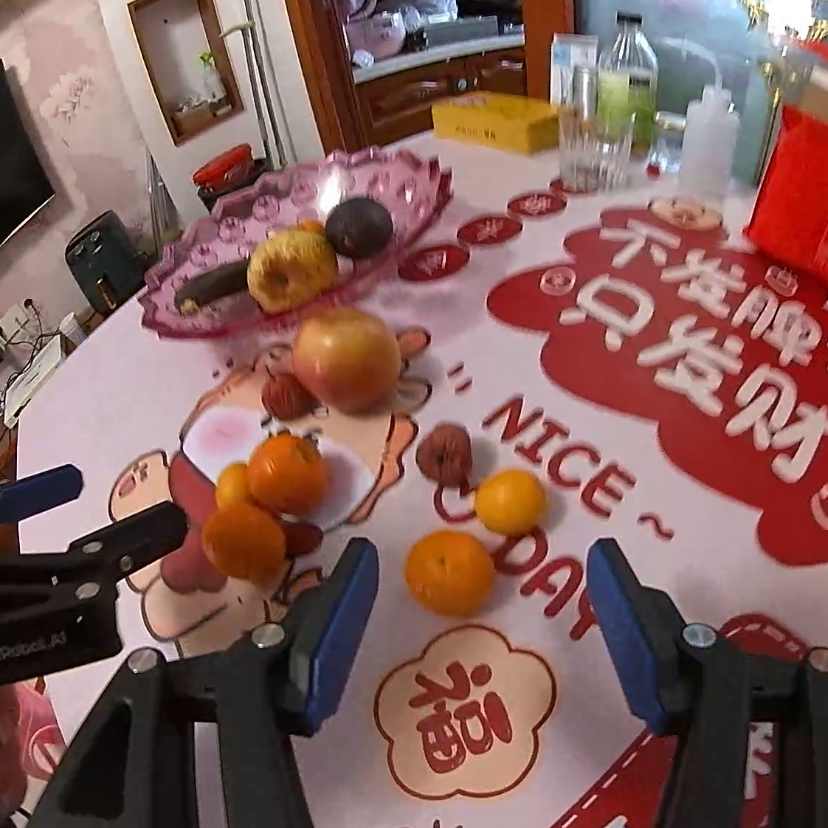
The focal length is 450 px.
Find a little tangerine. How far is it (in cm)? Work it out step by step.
Pixel: (449, 565)
Opposite edges: (409, 552), (489, 592)
Span in pixels = sqrt((489 - 409)^2 + (592 - 552)^2) = 89 px
Physical span: about 3.9 cm
Distance = focal length * physical span / span in pixels = 450 * 3.9 / 89 = 19.7 cm
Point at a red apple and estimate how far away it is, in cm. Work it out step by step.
Pixel: (347, 359)
Opposite edges: (330, 407), (362, 311)
Span in pixels = sqrt((362 - 330)^2 + (407 - 311)^2) = 101 px
Physical span: about 5.8 cm
Distance = focal length * physical span / span in pixels = 450 * 5.8 / 101 = 25.8 cm
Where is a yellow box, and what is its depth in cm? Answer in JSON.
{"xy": [511, 122], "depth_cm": 46.7}
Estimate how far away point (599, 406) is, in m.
0.265
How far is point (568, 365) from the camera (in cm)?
28.5
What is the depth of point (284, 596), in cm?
21.3
